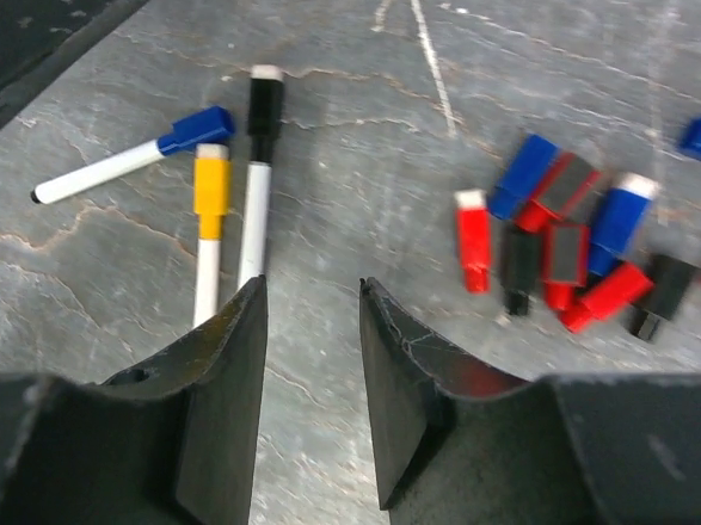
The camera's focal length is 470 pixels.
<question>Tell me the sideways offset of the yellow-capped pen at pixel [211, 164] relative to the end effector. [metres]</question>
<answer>left 0.044 metres</answer>
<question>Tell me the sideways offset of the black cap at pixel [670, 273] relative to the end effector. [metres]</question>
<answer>right 0.133 metres</answer>
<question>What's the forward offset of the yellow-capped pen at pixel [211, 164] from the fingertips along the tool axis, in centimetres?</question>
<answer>7.0 centimetres</answer>
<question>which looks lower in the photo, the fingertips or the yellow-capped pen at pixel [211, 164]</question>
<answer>the fingertips</answer>
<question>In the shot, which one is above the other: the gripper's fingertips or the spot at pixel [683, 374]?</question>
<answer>the gripper's fingertips</answer>
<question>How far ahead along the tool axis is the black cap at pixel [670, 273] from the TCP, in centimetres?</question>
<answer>1.7 centimetres</answer>
